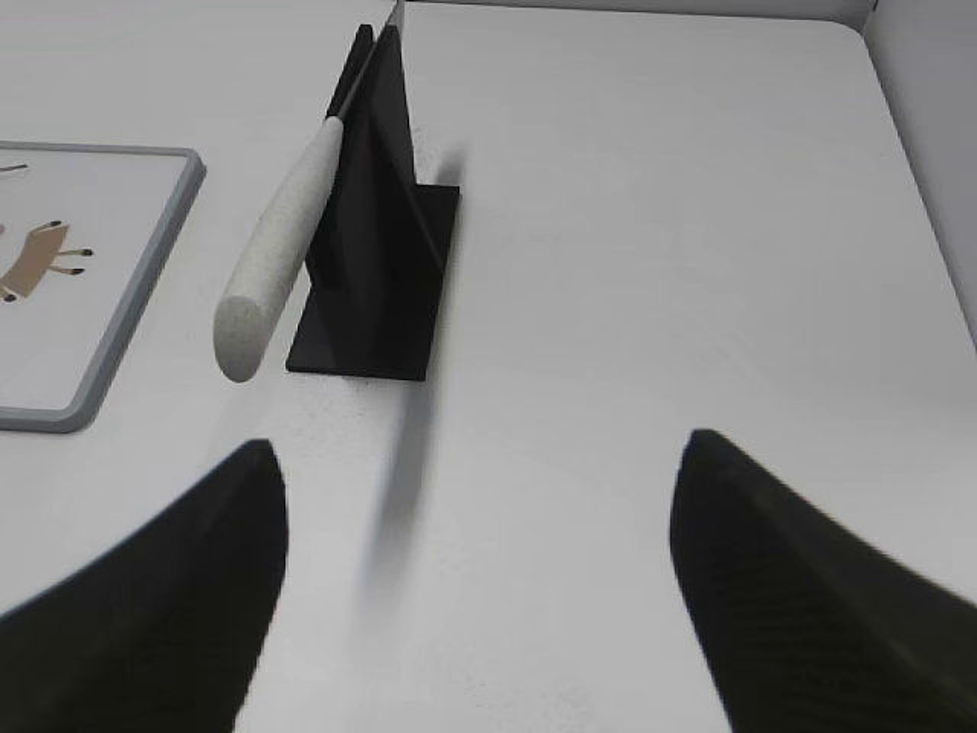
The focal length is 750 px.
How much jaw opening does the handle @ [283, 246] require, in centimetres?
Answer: 2.0 cm.
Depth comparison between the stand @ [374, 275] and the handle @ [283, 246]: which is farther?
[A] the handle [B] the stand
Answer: [B]
